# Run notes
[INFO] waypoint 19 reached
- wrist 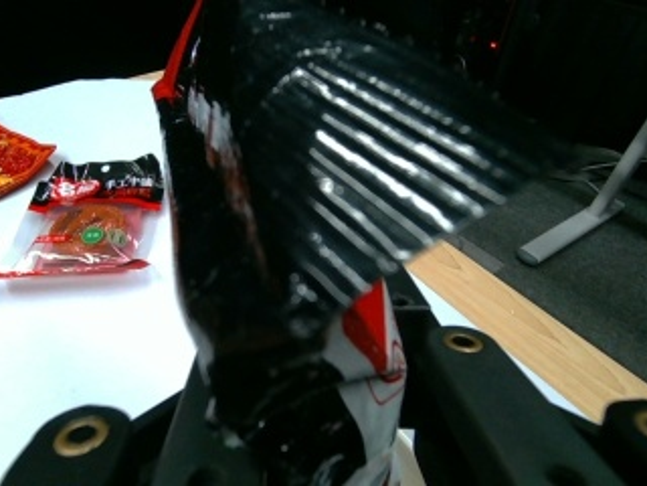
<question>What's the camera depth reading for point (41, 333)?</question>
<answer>I'd estimate 29 centimeters.</answer>
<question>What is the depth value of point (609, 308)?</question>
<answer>The depth is 127 centimeters.</answer>
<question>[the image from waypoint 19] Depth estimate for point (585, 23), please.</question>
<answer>It's 165 centimeters away.</answer>
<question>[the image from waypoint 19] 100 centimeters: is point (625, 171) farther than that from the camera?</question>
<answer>yes</answer>
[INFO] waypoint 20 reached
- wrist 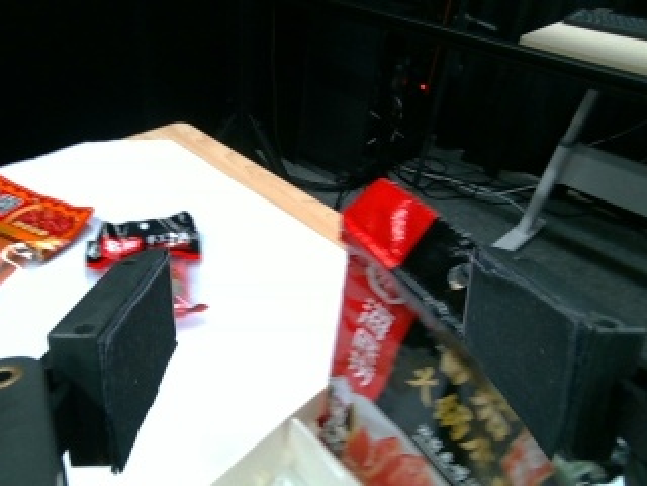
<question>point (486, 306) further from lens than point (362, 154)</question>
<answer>no</answer>
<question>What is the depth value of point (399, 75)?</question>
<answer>It's 188 centimeters away.</answer>
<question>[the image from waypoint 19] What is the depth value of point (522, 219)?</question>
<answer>Looks like 153 centimeters.</answer>
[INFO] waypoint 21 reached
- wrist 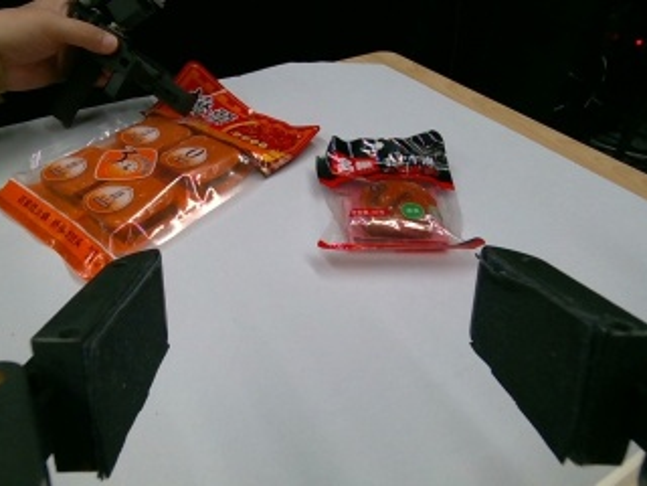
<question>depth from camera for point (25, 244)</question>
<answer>It's about 32 centimeters away.</answer>
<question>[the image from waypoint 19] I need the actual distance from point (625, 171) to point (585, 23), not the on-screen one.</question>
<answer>About 62 centimeters.</answer>
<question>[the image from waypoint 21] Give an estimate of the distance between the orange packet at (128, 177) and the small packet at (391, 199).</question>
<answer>Best guess: 22 centimeters.</answer>
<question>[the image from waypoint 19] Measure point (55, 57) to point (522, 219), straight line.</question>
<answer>Around 144 centimeters, point to point.</answer>
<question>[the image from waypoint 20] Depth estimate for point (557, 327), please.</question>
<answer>Estimated at 7 centimeters.</answer>
